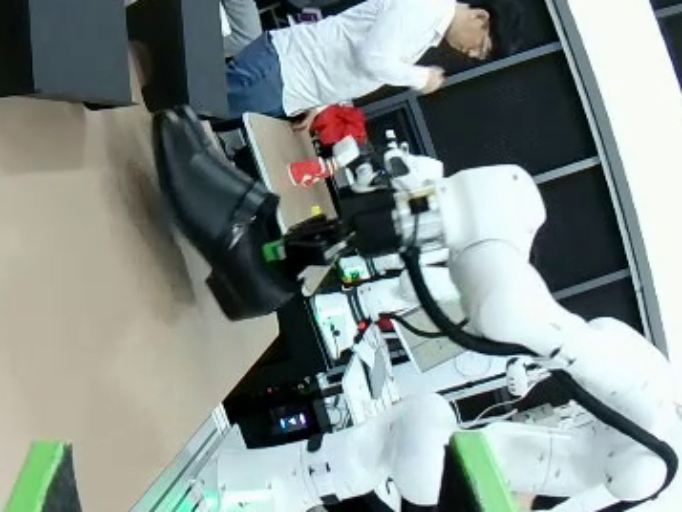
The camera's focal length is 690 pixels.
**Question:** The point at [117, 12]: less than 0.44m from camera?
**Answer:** no

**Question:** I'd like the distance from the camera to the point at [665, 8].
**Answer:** 4.05m

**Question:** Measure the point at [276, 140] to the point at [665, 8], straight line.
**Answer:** 3.19m

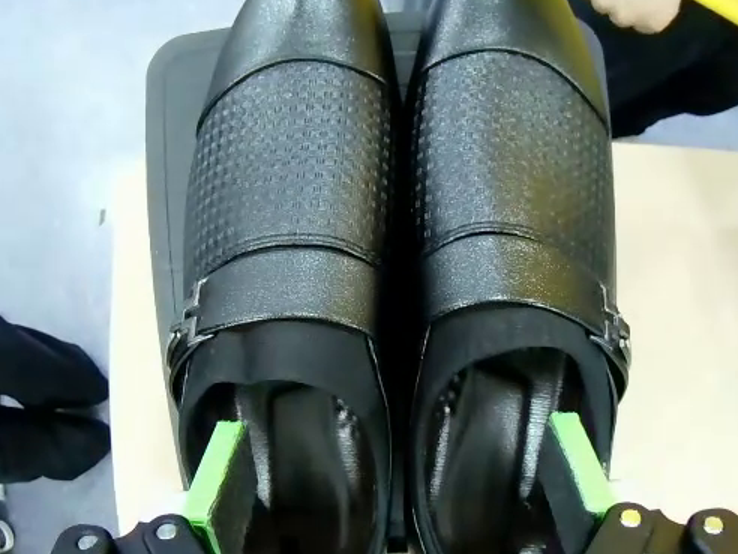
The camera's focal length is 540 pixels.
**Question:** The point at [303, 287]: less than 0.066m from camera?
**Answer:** no

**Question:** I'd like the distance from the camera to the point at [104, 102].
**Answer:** 1.27m

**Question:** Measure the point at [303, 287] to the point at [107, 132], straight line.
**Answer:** 1.34m

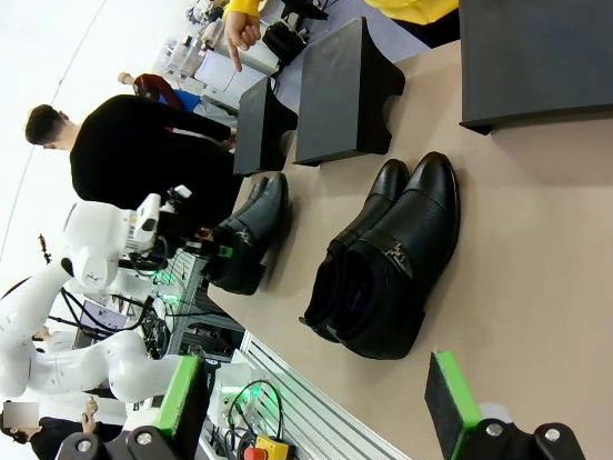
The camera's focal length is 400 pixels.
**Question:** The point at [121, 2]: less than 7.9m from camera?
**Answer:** yes

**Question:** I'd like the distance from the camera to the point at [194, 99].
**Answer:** 4.44m

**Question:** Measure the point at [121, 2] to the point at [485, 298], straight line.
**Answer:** 5.01m

